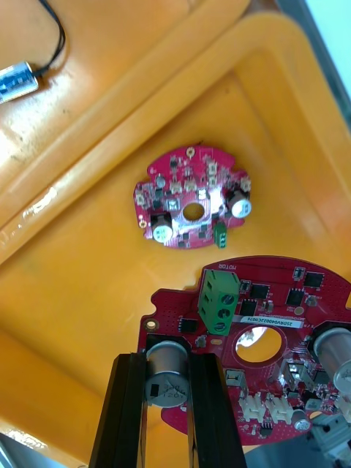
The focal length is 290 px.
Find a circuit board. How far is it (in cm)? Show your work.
Position in the image: (186, 197)
Edge pixels: (134, 197), (248, 197)
Span in pixels = 248 − 134 = 114 px
Physical span ≈ 8.7 cm
Distance = focal length × physical span / span in pixels = 290 × 8.7 / 114 = 22.1 cm
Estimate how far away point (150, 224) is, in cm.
23.3
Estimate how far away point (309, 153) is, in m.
0.183
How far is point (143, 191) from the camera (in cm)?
21.8
